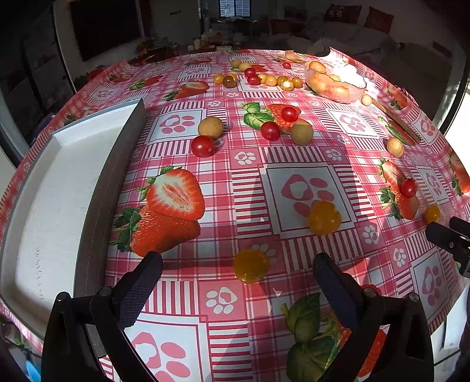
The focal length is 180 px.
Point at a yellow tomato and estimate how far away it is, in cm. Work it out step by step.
Pixel: (251, 266)
Opposite edges: (239, 280), (261, 250)
Size in the image = sqrt((261 - 239)^2 + (280 - 250)^2) = 37 px
True size ≈ 2.2 cm
Depth = focal length * true size / size in the image = 180 * 2.2 / 37 = 10.7 cm
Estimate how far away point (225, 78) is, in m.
0.256
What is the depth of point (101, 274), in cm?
10.3
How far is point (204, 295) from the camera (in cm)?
10.5
